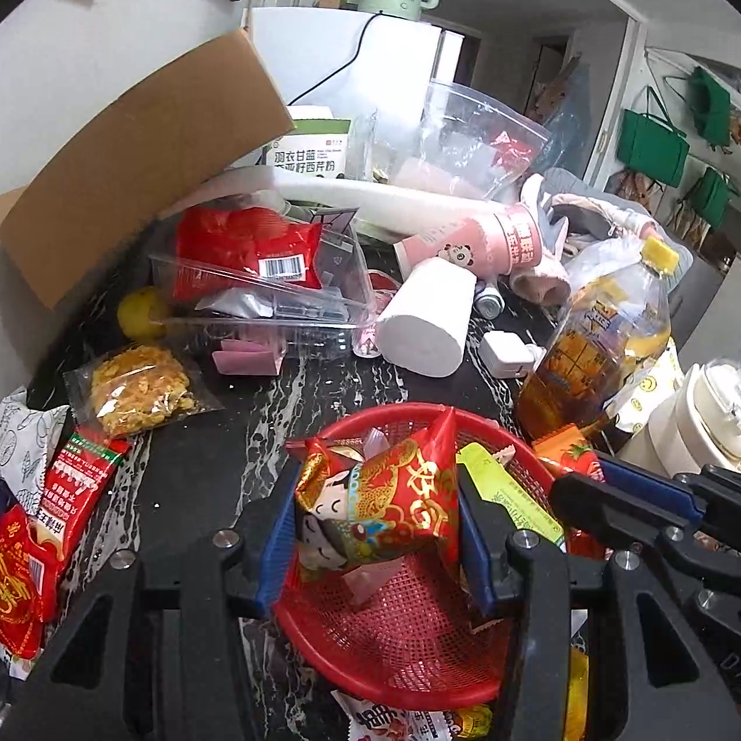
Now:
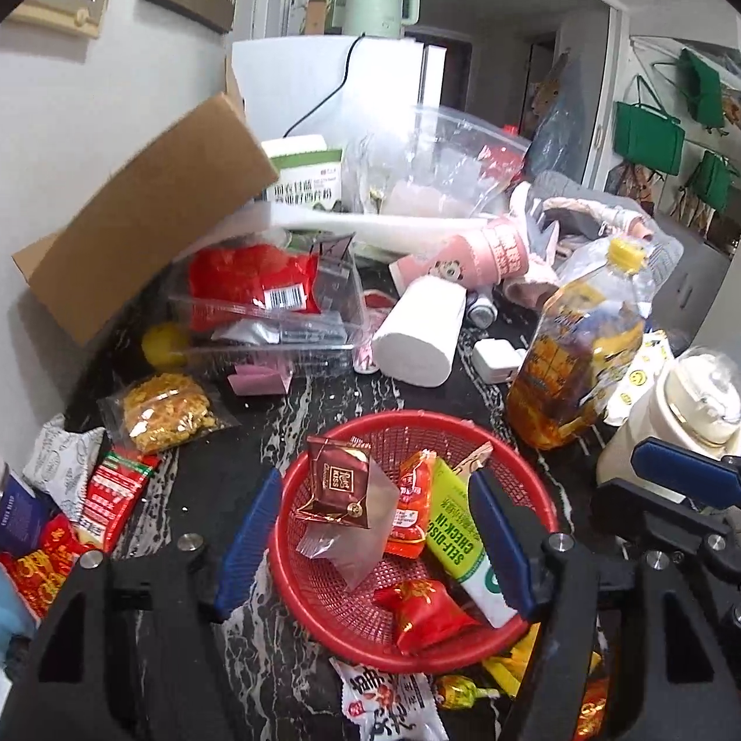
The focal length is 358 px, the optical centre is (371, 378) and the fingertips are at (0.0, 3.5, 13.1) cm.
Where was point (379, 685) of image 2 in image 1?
[391, 720]
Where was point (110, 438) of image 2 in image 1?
[75, 417]
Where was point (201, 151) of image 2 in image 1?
[207, 85]
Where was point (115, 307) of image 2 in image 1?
[90, 263]
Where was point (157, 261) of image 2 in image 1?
[142, 211]
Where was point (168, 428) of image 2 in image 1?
[141, 408]
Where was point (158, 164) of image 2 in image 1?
[156, 96]
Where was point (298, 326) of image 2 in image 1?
[295, 300]
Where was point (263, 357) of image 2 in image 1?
[253, 332]
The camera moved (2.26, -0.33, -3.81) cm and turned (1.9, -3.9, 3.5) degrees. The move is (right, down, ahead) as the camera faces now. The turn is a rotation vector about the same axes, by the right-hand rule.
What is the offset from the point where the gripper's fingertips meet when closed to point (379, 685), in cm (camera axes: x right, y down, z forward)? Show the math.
In image 1: (391, 720)
Lens distortion: too large to triangulate
Depth ≈ 14.4 cm
Right of the camera ≈ 0.4 cm
Down from the camera ≈ 17.0 cm
From the fingertips = (right, down, depth) - fingertips = (0.4, 17.0, 14.4) - (0.0, 3.5, 13.1) = (0.4, 13.5, 1.3) cm
Between the fingers? no
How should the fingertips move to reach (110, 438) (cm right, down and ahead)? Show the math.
In image 1: (75, 417)
Lens distortion: too large to triangulate
Depth ≈ 25.9 cm
Right of the camera ≈ -23.7 cm
Down from the camera ≈ 5.4 cm
From the fingertips = (right, down, depth) - fingertips = (-23.7, 5.4, 25.9) - (0.0, 3.5, 13.1) = (-23.7, 1.9, 12.8) cm
Between the fingers? no
